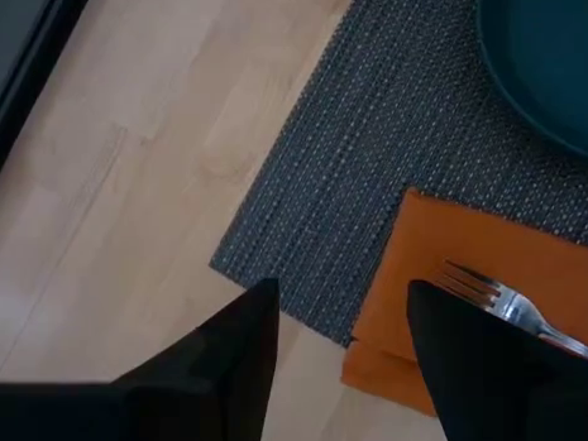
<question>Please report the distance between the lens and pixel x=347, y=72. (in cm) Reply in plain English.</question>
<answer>From where the picture was taken, pixel x=347, y=72 is about 28.1 centimetres away.</answer>
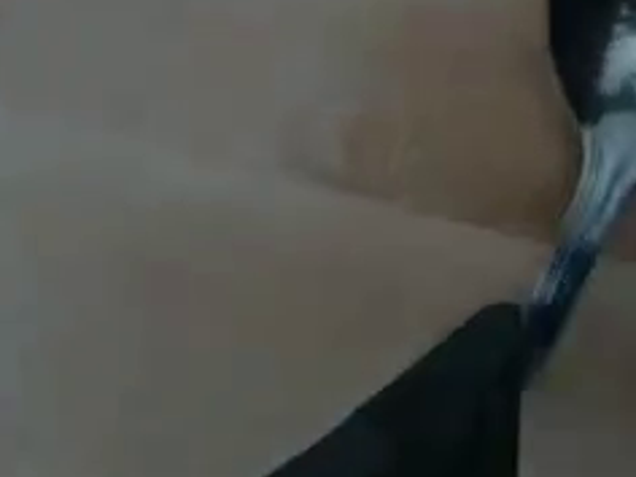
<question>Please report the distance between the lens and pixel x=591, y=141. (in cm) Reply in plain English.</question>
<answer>From where the picture was taken, pixel x=591, y=141 is about 10.7 centimetres away.</answer>
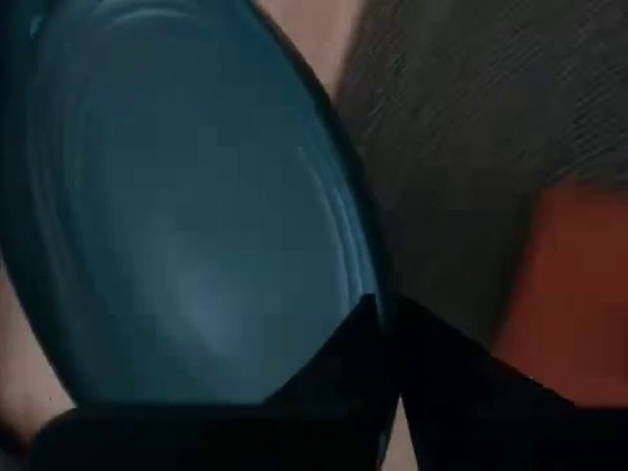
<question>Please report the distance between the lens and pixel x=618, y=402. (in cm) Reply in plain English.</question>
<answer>From where the picture was taken, pixel x=618, y=402 is about 13.6 centimetres away.</answer>
